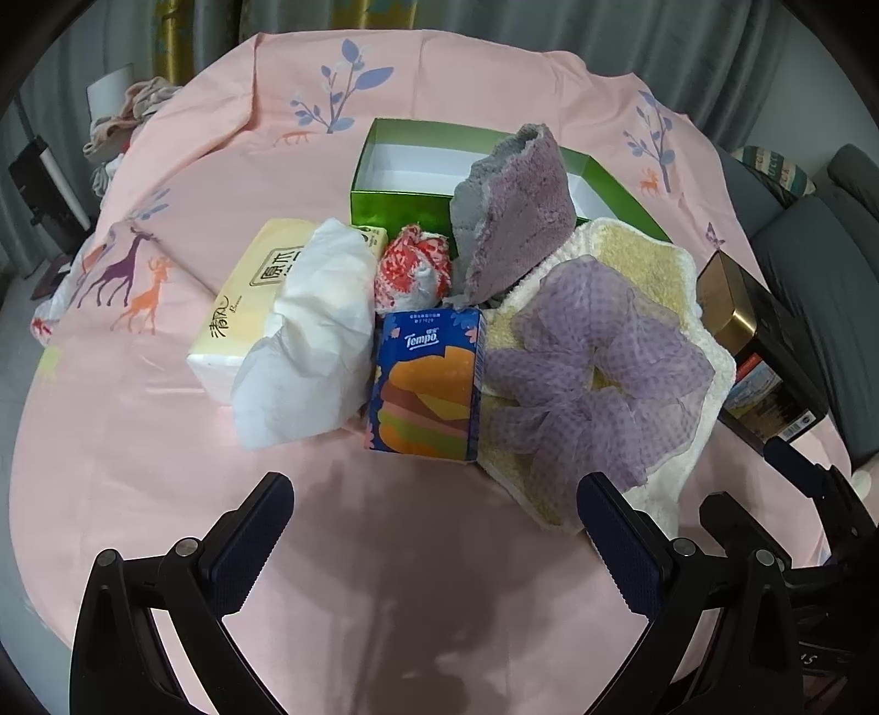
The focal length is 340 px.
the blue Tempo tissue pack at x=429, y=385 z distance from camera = 15 cm.
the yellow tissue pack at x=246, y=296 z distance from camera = 15 cm.
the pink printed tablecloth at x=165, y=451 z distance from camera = 14 cm.
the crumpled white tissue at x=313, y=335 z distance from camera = 14 cm.
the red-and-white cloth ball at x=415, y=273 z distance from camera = 16 cm.
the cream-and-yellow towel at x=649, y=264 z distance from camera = 16 cm.
